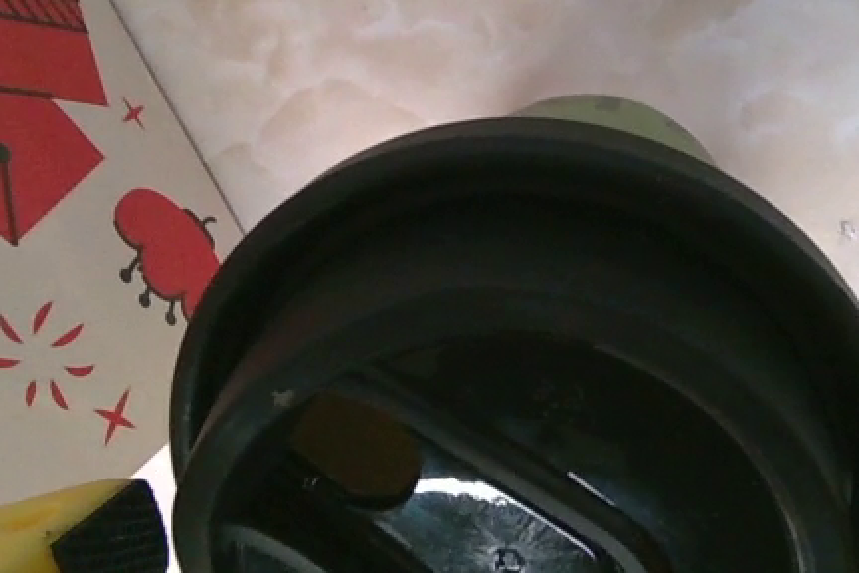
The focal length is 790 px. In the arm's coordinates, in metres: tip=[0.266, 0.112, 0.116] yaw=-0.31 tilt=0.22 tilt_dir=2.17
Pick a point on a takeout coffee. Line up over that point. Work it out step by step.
Takeout coffee: at (537, 416)
Spot straight below the gripper: (542, 519)
Offset right in the image ≈ 0.000 m
Offset up in the image ≈ 0.016 m
Image right, in the arm's axes = (cos(yaw), sin(yaw)) = (cos(-0.31), sin(-0.31)) = (0.952, -0.305)
Image up, in the arm's axes = (-sin(yaw), cos(yaw)) = (0.305, 0.952)
Move = offset right × image right + offset up × image up = 0.000 × (0.952, -0.305) + 0.016 × (0.305, 0.952) = (0.005, 0.015) m
Goal = tip + move = (0.266, 0.112) + (0.005, 0.015) = (0.271, 0.127) m
Distance to move = √(0.005² + 0.015²) = 0.016 m
Lined up already (within 0.02 m)? 0.016 < 0.02, so yes
